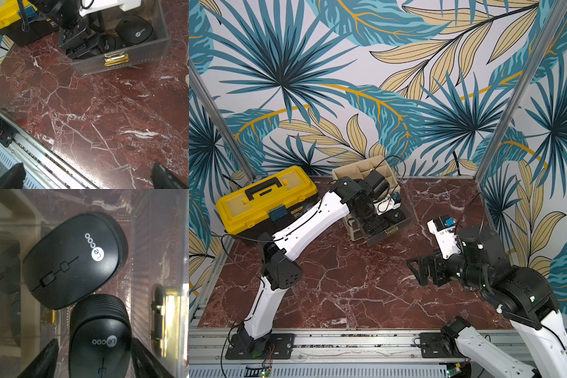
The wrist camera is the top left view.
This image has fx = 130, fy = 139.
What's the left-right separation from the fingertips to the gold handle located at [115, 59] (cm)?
Right by 5.5 centimetres.
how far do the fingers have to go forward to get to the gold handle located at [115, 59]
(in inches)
About 7.8 inches.
